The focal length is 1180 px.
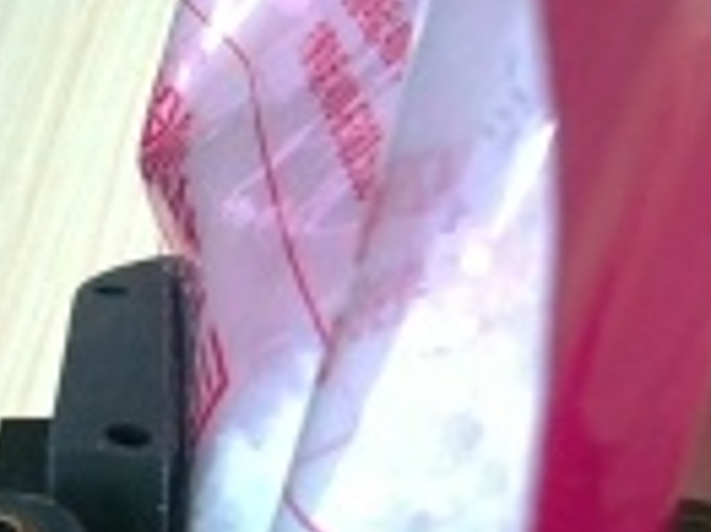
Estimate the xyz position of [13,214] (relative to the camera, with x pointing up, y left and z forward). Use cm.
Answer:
(1.6, 10.5, 35.5)

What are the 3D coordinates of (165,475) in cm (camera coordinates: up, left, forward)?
(-1.5, 1.4, 8.3)

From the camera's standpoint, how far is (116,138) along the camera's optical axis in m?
0.32

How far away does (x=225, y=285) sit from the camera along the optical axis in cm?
9.2

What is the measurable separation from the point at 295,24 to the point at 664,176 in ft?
0.15

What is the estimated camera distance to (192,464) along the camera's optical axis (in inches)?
3.47

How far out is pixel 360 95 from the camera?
8.6cm

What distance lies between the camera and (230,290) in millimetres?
92

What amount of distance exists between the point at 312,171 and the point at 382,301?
0.087 feet

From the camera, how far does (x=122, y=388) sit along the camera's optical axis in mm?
92

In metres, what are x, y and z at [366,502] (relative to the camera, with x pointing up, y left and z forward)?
(-0.013, 0.000, 0.063)

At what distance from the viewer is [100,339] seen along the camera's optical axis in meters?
0.10

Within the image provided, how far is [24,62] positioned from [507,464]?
13.95 inches

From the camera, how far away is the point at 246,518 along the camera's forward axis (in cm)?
8.1

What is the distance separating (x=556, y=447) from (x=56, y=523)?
35mm

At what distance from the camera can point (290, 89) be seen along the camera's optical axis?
9.4cm
